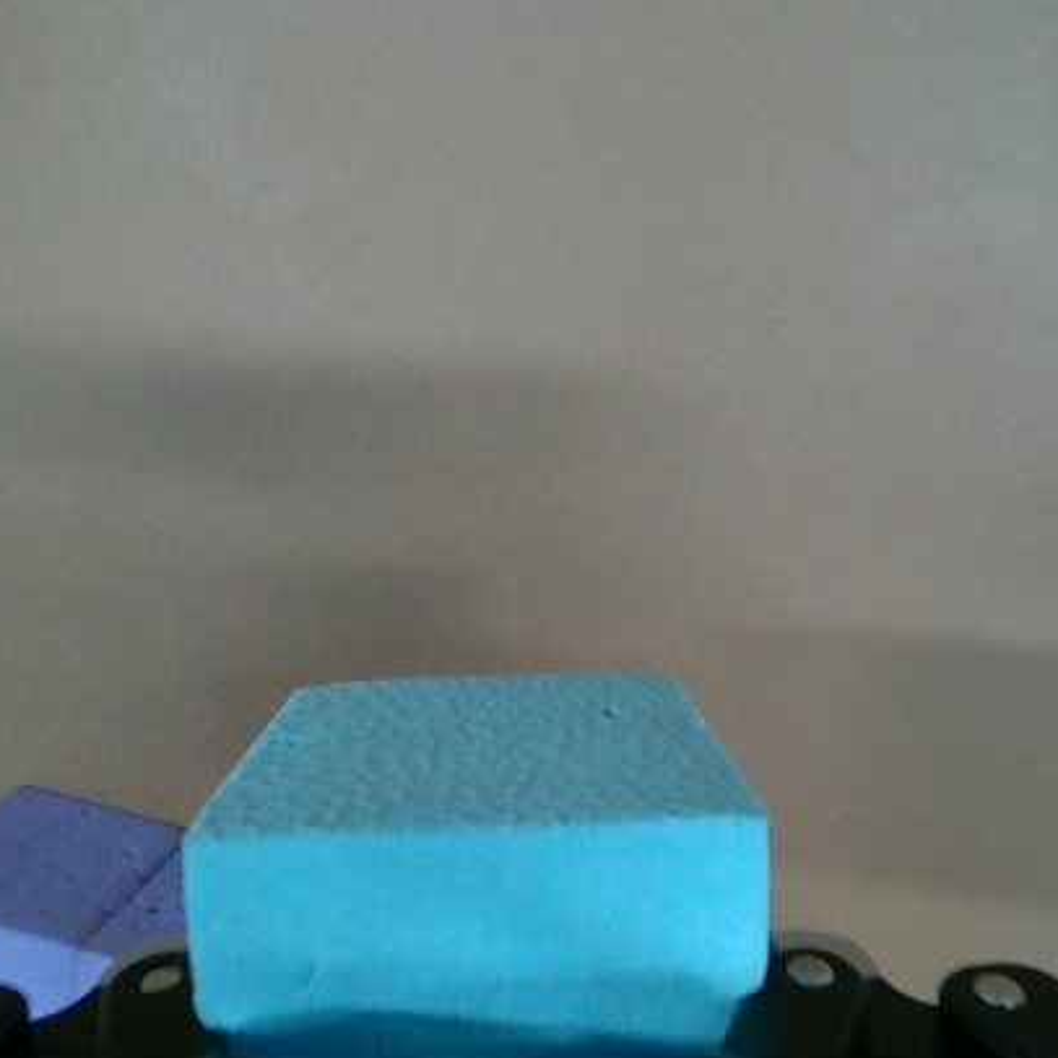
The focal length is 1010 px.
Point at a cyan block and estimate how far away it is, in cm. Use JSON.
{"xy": [497, 872], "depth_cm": 9.8}
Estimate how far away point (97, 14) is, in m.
0.261
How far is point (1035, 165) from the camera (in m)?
0.233
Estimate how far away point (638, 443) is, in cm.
26.0
